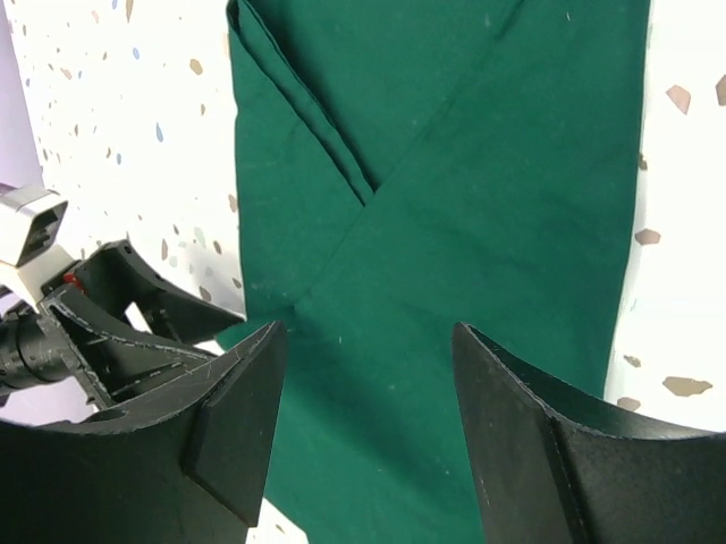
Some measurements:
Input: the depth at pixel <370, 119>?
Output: The camera is 271mm from pixel <370, 119>.
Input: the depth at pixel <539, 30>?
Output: The camera is 203mm from pixel <539, 30>.
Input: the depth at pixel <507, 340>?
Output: The camera is 234mm from pixel <507, 340>.
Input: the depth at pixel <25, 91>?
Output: The camera is 569mm from pixel <25, 91>.
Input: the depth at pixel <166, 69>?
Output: The camera is 385mm from pixel <166, 69>.
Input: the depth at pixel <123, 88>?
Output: The camera is 433mm from pixel <123, 88>.
